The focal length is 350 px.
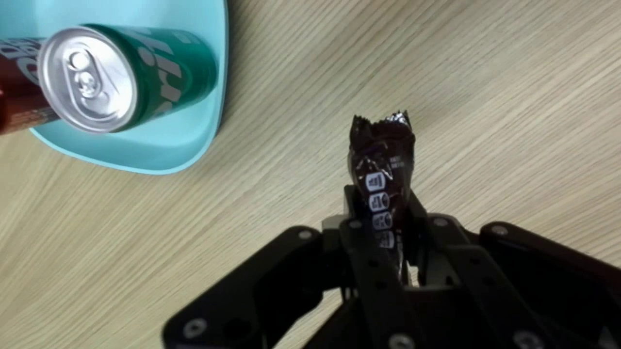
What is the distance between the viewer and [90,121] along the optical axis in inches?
7.47

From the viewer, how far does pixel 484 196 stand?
0.919ft

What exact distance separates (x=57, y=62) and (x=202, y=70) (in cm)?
8.6

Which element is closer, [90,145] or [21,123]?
[21,123]

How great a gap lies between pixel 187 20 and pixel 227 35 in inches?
1.87

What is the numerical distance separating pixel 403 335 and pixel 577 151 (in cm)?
25.9

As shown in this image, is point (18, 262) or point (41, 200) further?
point (18, 262)

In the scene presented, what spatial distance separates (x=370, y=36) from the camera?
0.25 metres

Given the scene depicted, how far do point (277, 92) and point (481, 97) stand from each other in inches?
5.94

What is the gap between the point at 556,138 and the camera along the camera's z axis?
256 mm

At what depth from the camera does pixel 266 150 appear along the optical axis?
298 millimetres

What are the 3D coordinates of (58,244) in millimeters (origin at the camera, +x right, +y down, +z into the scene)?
(-270, 79, 375)

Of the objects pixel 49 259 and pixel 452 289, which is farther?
pixel 49 259

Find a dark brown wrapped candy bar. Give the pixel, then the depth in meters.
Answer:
[385,159], 0.141 meters

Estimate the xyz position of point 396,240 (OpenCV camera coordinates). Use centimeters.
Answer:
(3.3, 2.8, 14.2)

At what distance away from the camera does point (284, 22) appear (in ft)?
0.85

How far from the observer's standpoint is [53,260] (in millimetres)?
385

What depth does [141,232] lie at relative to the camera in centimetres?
35.1
